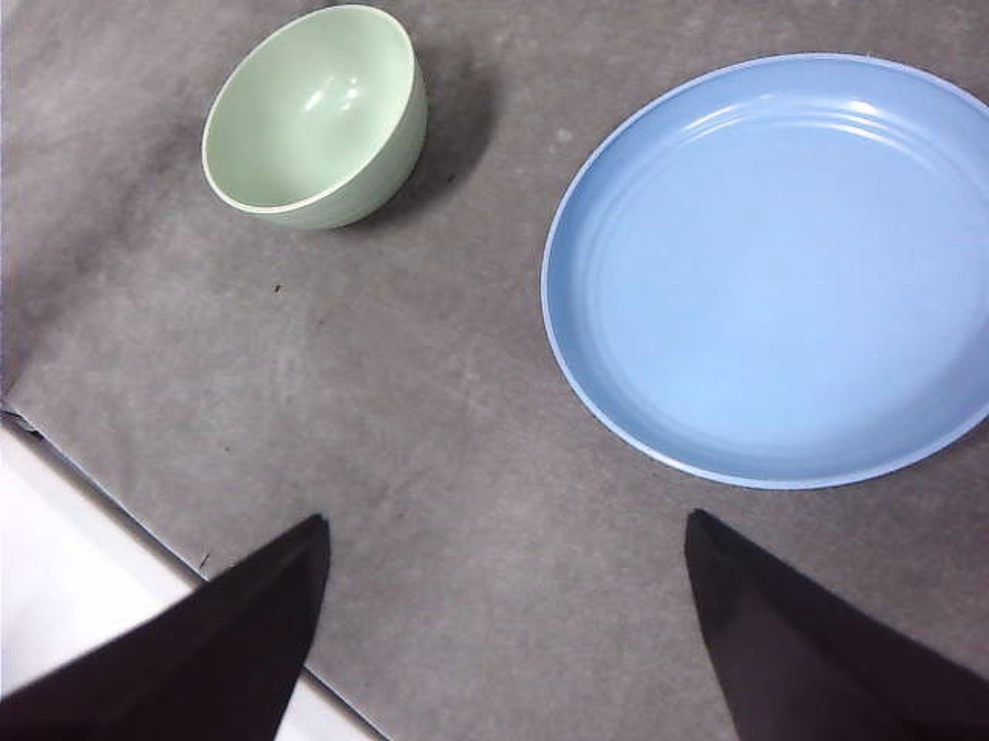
**How far does the green bowl at [317, 116] lie from the point of view of this shot? Measure in centimeters.**
44.6

**Align with the green bowl at [317, 116]: left or right?**
left

**Would the blue plate at [773, 270] remain out ahead of the end effector after it moves 10 cm forward? (Y/N)**
Y

**Does the end effector need a leftward or rightward shift to align with the blue plate at [773, 270]?**
right

**How far do you have to raise or lower the gripper, in its own frame, to point straight at the green bowl at [317, 116]? Measure in centimeters.**
up by 6.1

